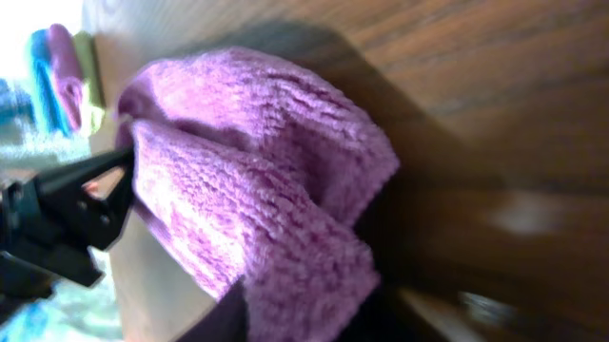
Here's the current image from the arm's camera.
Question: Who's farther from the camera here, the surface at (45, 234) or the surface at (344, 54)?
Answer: The surface at (45, 234)

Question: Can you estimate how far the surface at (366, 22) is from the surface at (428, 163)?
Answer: 3.8 centimeters

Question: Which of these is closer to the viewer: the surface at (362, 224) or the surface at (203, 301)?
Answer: The surface at (362, 224)

